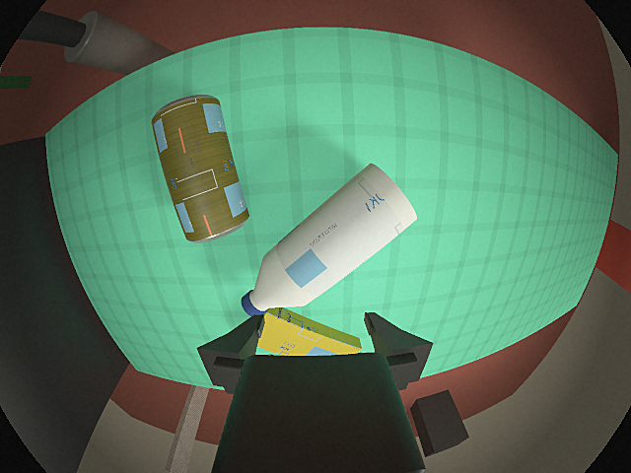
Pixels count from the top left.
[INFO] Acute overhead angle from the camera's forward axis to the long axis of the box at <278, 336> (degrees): 53
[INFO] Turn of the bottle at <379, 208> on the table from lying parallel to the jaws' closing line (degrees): 41
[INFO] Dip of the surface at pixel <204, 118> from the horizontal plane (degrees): 53
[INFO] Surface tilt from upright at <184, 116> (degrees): 65
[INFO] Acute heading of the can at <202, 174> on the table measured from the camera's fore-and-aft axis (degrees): 7
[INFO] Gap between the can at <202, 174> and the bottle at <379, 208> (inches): 1.4
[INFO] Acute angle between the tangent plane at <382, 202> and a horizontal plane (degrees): 21
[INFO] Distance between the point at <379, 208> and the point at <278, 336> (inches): 8.2
